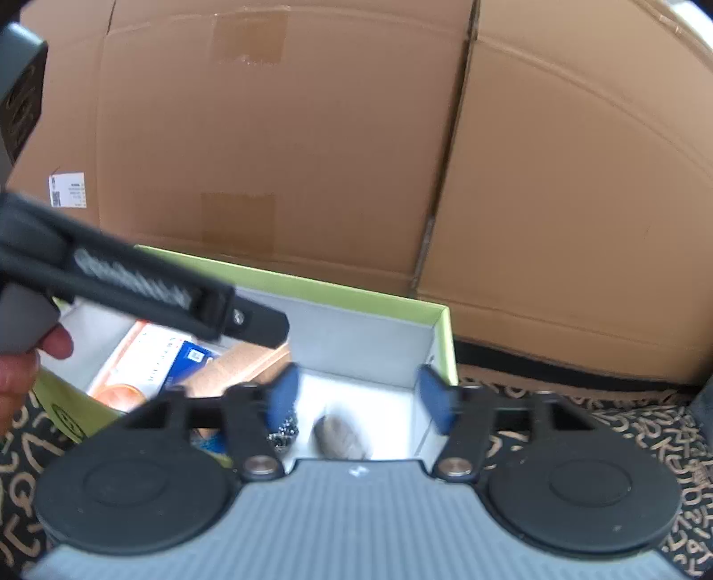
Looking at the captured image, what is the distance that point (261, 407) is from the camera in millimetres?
81

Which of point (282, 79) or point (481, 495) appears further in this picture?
point (282, 79)

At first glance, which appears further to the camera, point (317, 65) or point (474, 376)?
point (474, 376)

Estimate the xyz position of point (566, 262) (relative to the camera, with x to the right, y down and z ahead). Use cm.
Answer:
(18.9, -2.3, 25.6)

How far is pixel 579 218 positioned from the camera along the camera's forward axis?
23.7cm

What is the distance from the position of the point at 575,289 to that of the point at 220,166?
34.1cm

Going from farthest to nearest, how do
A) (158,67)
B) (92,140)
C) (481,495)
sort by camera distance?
(92,140) → (158,67) → (481,495)

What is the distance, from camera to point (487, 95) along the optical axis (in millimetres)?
204

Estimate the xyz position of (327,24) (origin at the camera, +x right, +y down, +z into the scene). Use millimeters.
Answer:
(-24, -201, 192)

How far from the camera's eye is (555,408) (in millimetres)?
75

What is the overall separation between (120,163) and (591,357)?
54.1cm

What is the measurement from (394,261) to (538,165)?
14.8 cm

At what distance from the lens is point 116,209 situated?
267 mm

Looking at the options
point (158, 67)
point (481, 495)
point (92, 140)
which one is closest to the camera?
point (481, 495)

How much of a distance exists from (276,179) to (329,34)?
0.416 feet

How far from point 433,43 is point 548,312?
0.260m

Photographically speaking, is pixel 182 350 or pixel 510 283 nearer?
pixel 182 350

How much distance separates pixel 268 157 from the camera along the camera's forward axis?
0.245 metres

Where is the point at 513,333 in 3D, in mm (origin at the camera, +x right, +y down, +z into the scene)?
(151, 45, 295)

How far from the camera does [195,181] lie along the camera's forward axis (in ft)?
0.837

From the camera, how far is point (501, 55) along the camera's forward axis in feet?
0.614

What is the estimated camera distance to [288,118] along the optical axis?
23.0cm

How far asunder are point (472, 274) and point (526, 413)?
0.207m
